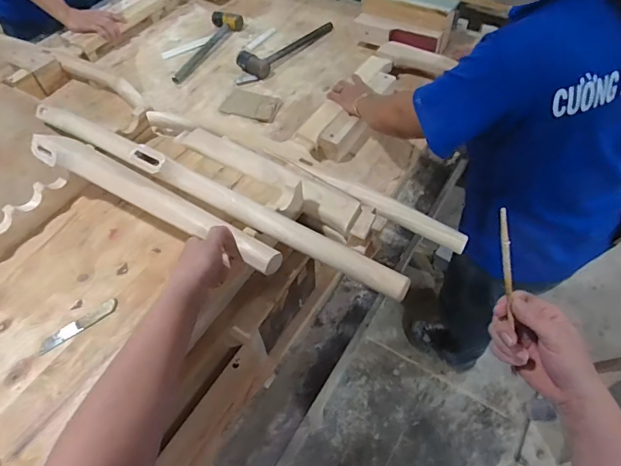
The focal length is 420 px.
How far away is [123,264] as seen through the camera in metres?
0.598

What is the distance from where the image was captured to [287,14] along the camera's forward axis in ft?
4.333

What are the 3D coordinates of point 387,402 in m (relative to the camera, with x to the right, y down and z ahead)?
(0.255, 0.557, 1.368)

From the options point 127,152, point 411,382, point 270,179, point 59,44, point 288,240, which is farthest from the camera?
point 411,382

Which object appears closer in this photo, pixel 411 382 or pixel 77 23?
pixel 77 23

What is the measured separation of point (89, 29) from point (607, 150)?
128.6cm

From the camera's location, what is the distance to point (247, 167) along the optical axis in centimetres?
70.4

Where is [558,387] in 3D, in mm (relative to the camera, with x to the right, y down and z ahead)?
(246, 153, 411)

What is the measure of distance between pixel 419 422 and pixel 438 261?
587 mm

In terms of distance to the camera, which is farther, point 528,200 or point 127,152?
point 528,200

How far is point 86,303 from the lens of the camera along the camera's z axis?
1.851 feet

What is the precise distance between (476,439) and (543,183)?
0.958 m

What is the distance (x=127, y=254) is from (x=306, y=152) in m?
0.428

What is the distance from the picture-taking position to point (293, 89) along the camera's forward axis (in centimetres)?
108.7

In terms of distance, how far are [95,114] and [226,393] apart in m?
0.826

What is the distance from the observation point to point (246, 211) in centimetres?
55.5

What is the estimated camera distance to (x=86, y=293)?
57.3 cm

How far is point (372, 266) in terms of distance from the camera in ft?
1.632

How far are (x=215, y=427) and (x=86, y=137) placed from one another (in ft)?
1.642

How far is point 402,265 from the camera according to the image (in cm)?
158.8

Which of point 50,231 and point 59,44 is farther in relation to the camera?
point 59,44

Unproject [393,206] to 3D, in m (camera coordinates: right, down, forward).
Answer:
(0.156, -0.049, 0.780)

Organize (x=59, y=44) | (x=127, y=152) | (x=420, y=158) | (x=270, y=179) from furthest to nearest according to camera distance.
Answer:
(x=59, y=44) → (x=420, y=158) → (x=270, y=179) → (x=127, y=152)
